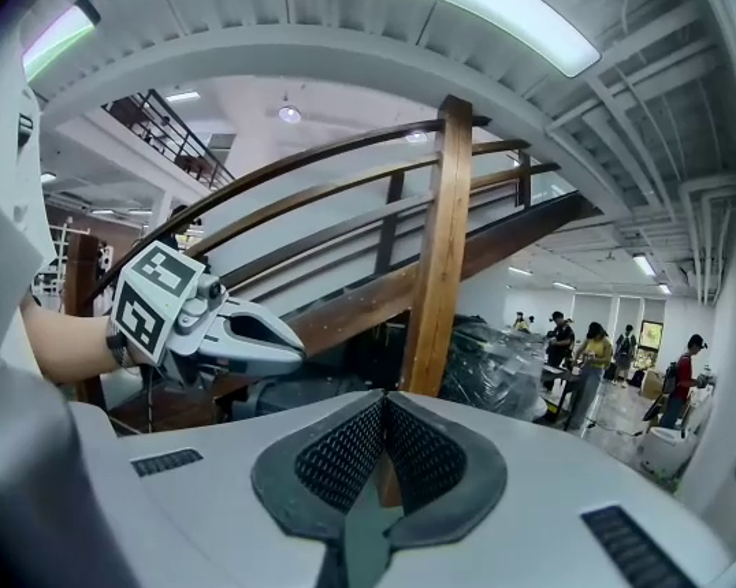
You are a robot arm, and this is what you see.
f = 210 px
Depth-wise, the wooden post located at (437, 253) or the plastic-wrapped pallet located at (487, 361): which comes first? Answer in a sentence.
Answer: Between the plastic-wrapped pallet located at (487, 361) and the wooden post located at (437, 253), the nearer to the camera turns out to be the wooden post.
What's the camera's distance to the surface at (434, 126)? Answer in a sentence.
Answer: The distance from the camera to the surface at (434, 126) is 33.5 inches.
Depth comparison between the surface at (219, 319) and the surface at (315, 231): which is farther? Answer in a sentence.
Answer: Comparing the surface at (219, 319) with the surface at (315, 231), the object at greater depth is the surface at (315, 231).
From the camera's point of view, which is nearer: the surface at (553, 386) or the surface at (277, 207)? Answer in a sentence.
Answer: When the surface at (553, 386) and the surface at (277, 207) are compared by distance to the camera, the closer is the surface at (277, 207).
